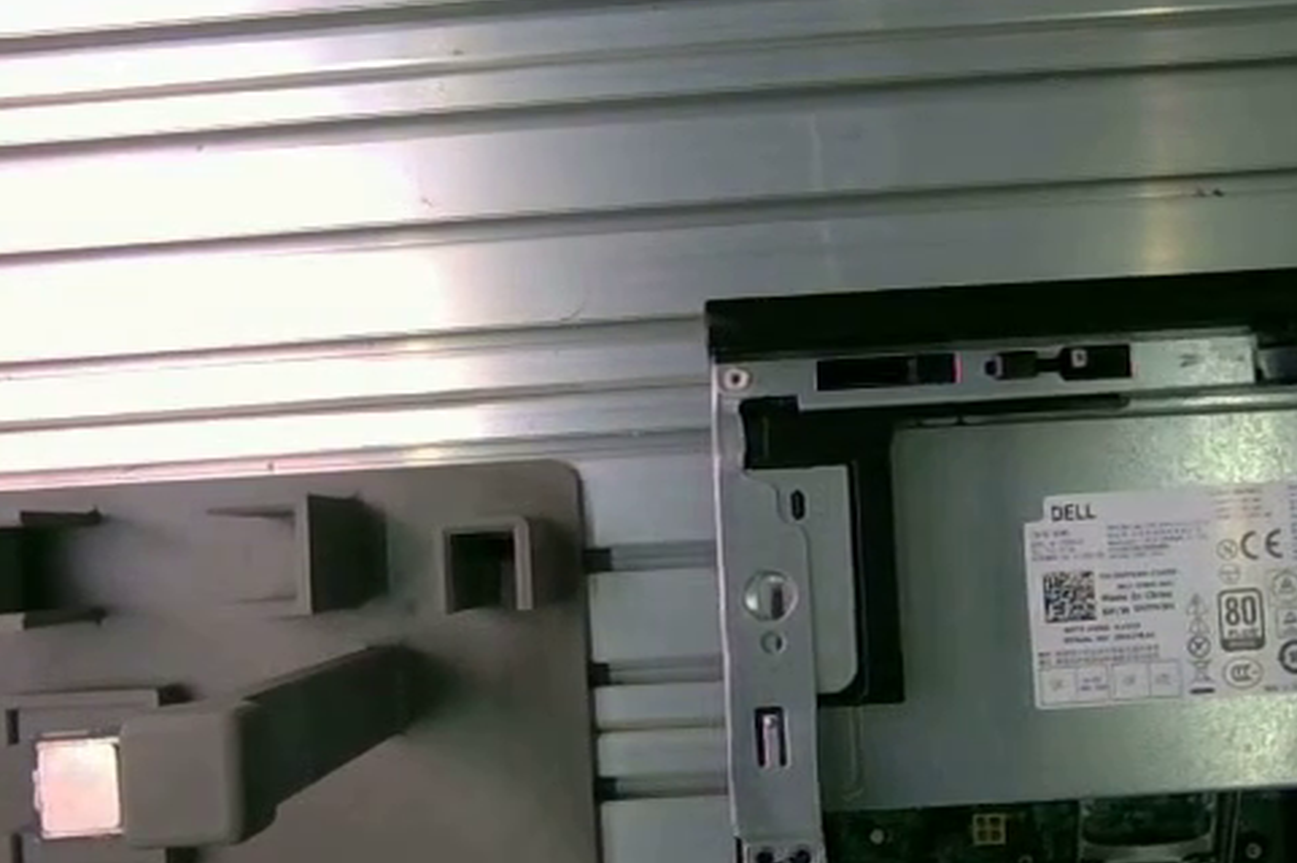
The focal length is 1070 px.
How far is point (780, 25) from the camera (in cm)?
38.0
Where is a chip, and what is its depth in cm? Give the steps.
Location: (79, 786)
Edge pixels: (78, 737), (78, 837)
Apparent size = 837 − 737 = 100 px
Actual size ≈ 3.4 cm
Depth = focal length × actual size ÷ apparent size = 1070 × 3.4 ÷ 100 = 36.4 cm
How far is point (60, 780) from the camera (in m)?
0.358
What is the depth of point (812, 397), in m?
0.206
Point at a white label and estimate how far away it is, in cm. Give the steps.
Location: (1168, 616)
Edge pixels: (1217, 490), (1229, 694)
Apparent size = √((1229 − 1217)² + (694 − 490)²) = 204 px
Actual size ≈ 4.1 cm
Depth = focal length × actual size ÷ apparent size = 1070 × 4.1 ÷ 204 = 21.5 cm
